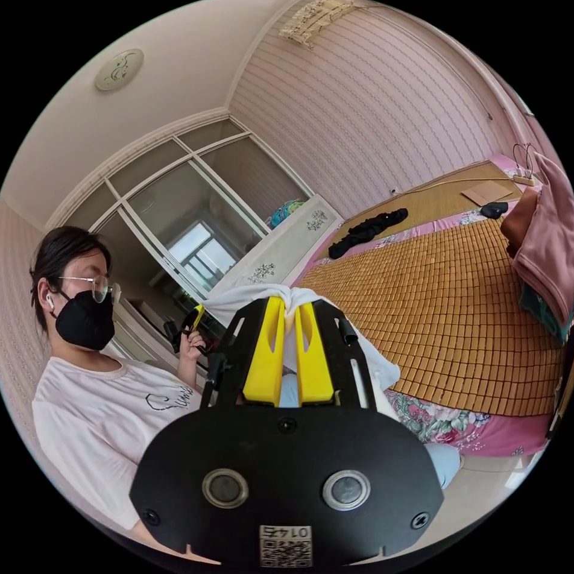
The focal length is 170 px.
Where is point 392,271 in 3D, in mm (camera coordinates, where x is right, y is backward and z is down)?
(564, -796, -85)

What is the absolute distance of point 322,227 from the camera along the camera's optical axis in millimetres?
2042

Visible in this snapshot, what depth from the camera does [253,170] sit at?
1.914 meters

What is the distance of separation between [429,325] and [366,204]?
71.33 inches

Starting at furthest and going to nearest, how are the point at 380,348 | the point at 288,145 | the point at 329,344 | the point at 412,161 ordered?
the point at 288,145, the point at 412,161, the point at 380,348, the point at 329,344

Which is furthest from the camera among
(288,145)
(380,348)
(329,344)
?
(288,145)

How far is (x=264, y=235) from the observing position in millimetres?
1897

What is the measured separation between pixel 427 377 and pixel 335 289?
808 mm

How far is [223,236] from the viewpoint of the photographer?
1784 mm

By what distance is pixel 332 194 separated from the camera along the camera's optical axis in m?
1.977

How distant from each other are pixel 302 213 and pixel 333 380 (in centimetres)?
214.3

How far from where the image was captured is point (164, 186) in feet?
4.609

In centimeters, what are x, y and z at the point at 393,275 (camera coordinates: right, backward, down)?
(55.3, -77.5, -6.1)

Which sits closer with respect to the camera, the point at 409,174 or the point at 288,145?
the point at 409,174

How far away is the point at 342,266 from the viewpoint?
49.79 inches

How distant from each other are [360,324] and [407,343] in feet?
0.855

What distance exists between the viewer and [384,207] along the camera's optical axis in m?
1.465

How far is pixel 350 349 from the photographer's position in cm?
7.4

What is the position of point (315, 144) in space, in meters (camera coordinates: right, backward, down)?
(0.323, -1.561, -1.673)

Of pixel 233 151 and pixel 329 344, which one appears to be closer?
pixel 329 344

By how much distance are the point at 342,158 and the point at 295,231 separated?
1.032 metres

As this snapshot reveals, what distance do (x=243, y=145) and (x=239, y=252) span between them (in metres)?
1.548

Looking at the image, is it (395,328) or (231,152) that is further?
(231,152)
